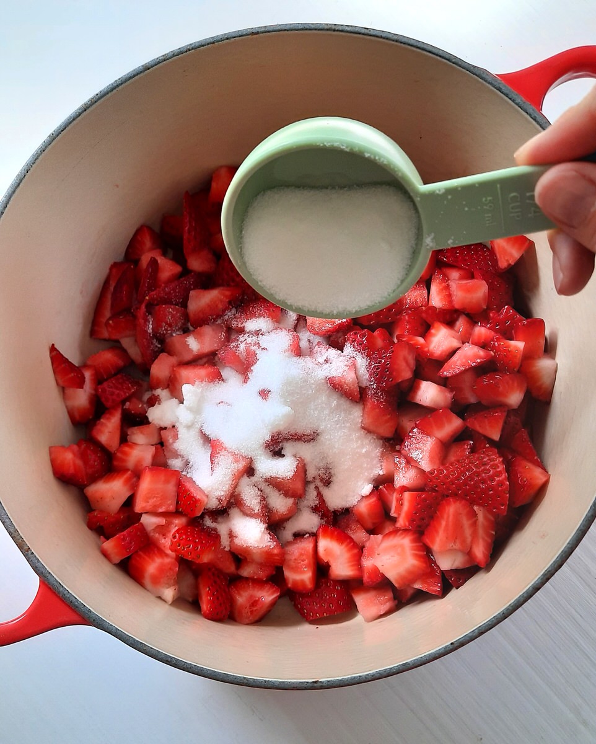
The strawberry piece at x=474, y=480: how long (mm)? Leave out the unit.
30
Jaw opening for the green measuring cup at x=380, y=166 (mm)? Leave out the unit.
55
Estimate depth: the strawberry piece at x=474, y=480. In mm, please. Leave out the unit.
351
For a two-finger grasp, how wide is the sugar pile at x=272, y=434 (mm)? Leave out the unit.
90
